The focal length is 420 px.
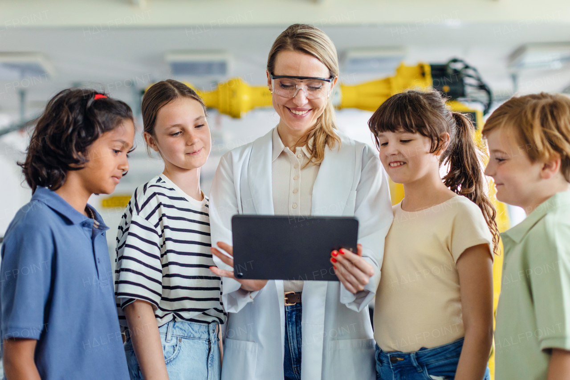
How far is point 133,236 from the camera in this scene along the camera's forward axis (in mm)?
1075

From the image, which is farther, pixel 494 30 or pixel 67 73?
pixel 67 73

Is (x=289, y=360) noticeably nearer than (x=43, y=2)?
Yes

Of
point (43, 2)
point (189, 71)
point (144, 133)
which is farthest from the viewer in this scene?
point (189, 71)

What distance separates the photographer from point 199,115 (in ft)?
4.09

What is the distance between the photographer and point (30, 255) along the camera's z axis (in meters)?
0.88

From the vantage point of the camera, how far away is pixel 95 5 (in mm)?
2926

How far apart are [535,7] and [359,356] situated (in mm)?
3127

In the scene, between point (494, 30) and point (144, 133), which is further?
point (494, 30)

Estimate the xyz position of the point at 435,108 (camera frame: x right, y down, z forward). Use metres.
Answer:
(0.41, -0.22, 1.15)

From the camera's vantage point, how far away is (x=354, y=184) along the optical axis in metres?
1.16

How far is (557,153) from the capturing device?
88cm

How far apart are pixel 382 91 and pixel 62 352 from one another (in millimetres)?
2141

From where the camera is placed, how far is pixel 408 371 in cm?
102

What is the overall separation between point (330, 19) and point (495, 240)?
7.13ft

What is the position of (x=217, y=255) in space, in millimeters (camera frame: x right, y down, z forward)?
(-166, 163, 1036)

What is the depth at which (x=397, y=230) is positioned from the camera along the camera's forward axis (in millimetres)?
1132

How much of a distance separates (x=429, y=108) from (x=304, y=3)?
2172 millimetres

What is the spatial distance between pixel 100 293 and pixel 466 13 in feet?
10.1

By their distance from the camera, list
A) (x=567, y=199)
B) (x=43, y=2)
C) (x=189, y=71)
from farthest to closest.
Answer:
(x=189, y=71)
(x=43, y=2)
(x=567, y=199)

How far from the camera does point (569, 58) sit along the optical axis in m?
3.71

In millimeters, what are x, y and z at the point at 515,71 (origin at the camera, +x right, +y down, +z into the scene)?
(2275, -1167, 4137)

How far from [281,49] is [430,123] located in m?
0.46
